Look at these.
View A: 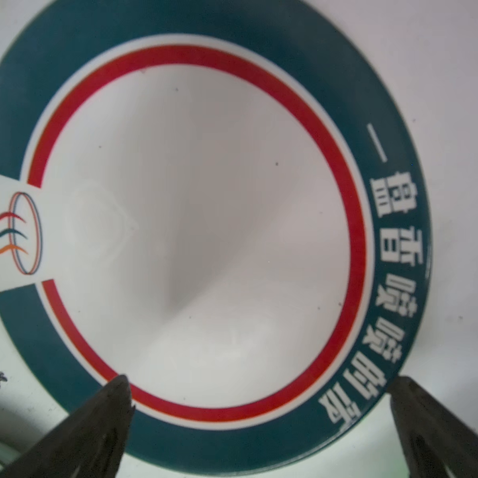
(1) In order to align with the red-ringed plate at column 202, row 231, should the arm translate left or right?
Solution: Left, judging by the image.
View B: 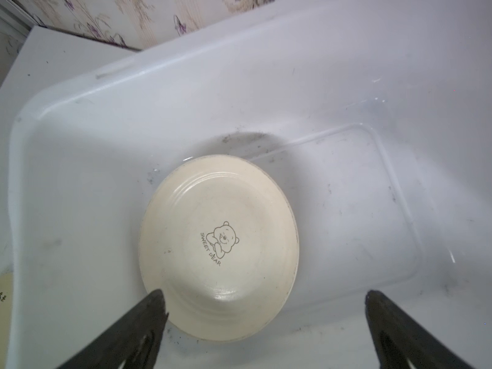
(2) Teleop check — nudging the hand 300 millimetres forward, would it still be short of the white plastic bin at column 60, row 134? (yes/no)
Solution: no
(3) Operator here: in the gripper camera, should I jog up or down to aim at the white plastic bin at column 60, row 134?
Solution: Looks like up.
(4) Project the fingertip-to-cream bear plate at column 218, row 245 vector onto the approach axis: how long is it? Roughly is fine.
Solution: That'd be 149 millimetres.
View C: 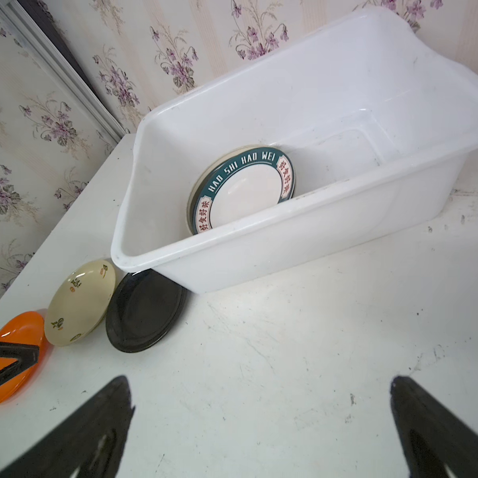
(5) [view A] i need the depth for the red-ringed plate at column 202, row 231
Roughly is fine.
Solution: About 112 millimetres from the camera.
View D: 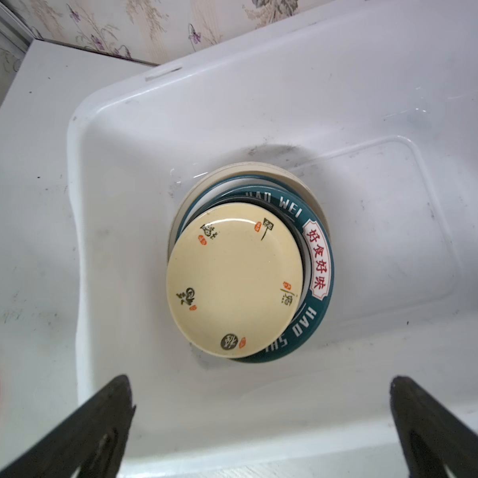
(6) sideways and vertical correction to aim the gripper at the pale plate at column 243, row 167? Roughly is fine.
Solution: 13 millimetres to the left and 12 millimetres up to line up with the pale plate at column 243, row 167.
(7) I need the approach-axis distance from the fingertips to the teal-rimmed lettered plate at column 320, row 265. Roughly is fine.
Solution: 171 millimetres or so.
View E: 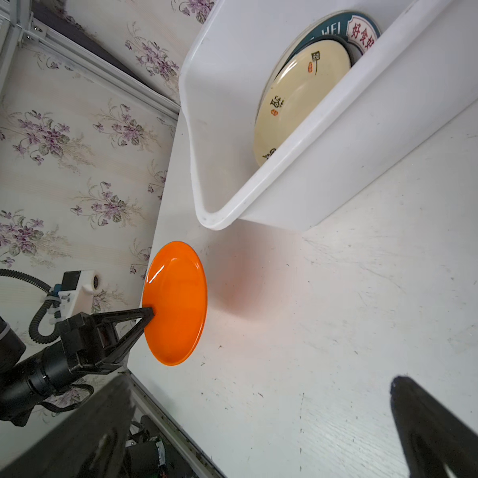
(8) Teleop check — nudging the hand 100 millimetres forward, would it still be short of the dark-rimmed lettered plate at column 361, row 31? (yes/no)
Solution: yes
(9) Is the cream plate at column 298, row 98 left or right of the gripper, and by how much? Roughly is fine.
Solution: 56 millimetres to the right or so.
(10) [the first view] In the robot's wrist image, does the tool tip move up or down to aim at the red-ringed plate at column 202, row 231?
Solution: I'd say up.
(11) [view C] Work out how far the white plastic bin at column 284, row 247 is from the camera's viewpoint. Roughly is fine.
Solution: I'd estimate 318 millimetres.
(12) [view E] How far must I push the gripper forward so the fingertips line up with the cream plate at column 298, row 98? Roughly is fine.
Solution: Roughly 326 millimetres.
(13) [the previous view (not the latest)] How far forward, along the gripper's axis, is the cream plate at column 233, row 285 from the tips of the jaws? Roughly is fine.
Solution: About 187 millimetres, forward only.
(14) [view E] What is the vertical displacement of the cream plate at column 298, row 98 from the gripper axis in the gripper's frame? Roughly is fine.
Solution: The cream plate at column 298, row 98 is 81 millimetres up.
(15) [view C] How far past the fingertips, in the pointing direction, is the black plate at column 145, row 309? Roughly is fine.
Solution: Around 278 millimetres to go.
